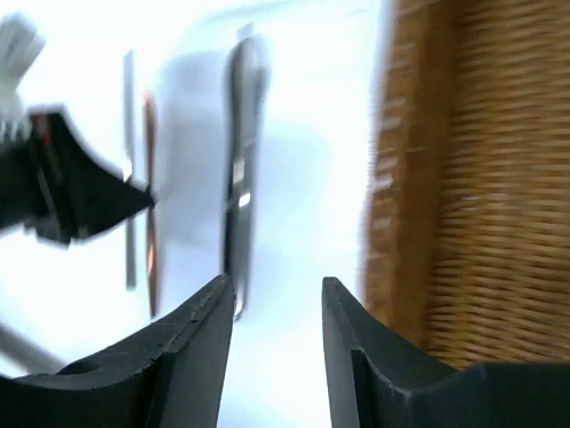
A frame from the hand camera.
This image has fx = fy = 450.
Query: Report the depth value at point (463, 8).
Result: 0.238 m.
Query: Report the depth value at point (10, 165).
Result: 0.303 m.
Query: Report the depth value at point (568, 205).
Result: 0.220 m.
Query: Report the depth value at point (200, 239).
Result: 0.393 m.
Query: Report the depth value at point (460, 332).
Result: 0.254 m.
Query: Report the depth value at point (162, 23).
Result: 0.408 m.
